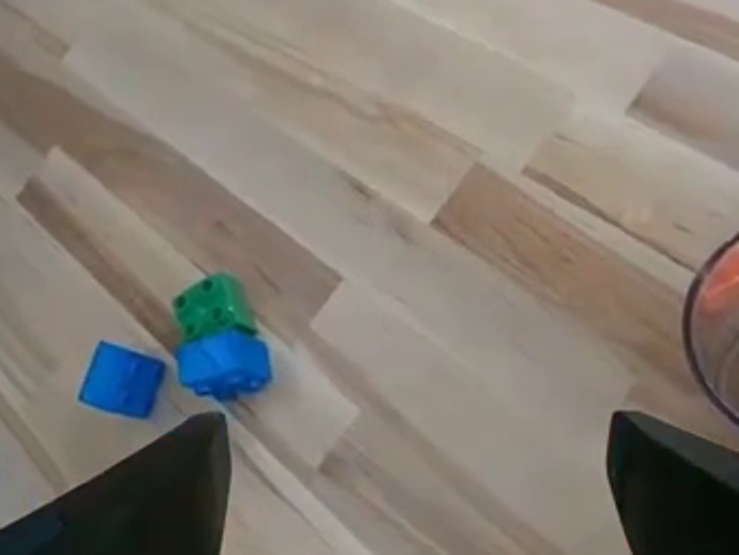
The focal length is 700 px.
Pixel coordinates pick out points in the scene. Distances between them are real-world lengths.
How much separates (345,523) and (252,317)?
11.4 cm

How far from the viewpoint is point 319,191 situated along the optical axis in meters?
0.374

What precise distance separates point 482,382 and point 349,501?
0.081 meters

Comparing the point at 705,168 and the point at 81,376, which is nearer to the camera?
the point at 705,168

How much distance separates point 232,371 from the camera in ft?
1.062

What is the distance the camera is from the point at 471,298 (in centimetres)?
32.5

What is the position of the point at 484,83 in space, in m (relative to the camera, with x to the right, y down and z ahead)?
(0.058, -0.097, 0.359)

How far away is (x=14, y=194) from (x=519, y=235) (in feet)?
1.093

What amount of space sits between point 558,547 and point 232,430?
164mm

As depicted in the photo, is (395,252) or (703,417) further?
(395,252)

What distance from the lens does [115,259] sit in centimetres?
41.1

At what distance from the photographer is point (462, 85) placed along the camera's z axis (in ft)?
1.189

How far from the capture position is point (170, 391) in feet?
1.207

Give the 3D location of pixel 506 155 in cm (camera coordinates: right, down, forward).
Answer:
(6.6, -5.8, 34.2)

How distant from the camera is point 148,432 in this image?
0.365m

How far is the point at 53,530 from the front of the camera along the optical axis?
0.066 m

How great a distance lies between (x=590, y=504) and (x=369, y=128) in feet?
0.702

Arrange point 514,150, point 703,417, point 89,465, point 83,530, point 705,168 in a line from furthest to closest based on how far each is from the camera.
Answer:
point 89,465 > point 514,150 > point 705,168 > point 703,417 > point 83,530

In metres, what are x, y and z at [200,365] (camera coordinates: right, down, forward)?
(-0.079, 0.041, 0.326)

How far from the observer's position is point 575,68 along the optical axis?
34.3 centimetres

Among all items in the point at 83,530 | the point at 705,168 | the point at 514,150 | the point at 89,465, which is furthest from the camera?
the point at 89,465

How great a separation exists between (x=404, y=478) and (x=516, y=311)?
90mm

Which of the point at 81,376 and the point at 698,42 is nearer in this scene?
the point at 698,42
